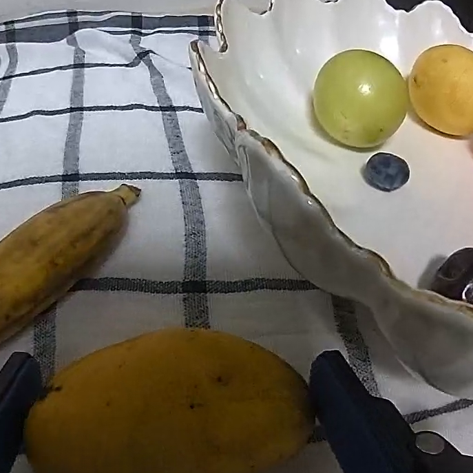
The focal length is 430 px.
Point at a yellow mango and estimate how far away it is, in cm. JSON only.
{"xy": [169, 423], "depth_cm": 9.0}
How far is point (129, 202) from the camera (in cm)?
18.1
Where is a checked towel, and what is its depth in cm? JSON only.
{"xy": [99, 113], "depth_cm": 23.7}
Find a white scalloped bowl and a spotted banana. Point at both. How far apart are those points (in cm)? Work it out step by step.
White scalloped bowl: pixel (306, 208), depth ≈ 9.0 cm
Spotted banana: pixel (31, 275), depth ≈ 13.4 cm
Offset in the image plane ≈ 7.8 cm
Depth offset = 13.4 − 9.0 = 4.4 cm
Straight-line distance = √(offset in the image plane² + depth offset²) = √(7.8² + 4.4²) = 9.0 cm
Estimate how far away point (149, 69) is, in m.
0.27
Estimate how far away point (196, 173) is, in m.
0.20
